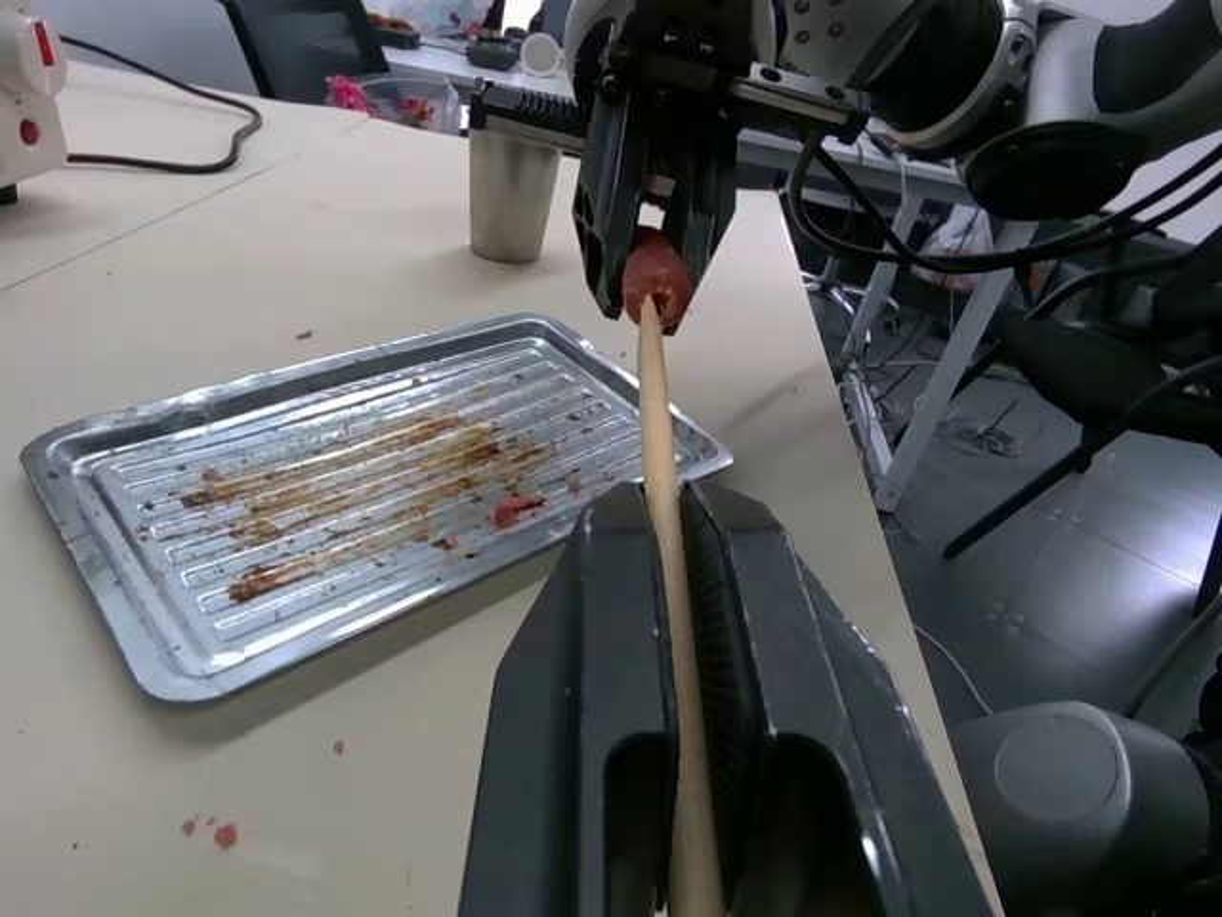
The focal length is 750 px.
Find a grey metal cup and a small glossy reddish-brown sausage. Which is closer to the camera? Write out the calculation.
Grey metal cup: pixel (510, 170), depth ≈ 44.8 cm
Small glossy reddish-brown sausage: pixel (655, 272), depth ≈ 17.6 cm
Depths: 17.6 < 44.8
Closer to the camera: small glossy reddish-brown sausage
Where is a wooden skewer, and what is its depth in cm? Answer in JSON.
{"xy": [694, 841], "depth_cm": 6.6}
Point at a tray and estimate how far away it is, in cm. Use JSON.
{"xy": [252, 520], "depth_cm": 25.2}
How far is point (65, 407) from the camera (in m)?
0.296
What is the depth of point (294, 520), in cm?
25.5
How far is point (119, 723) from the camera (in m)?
0.192
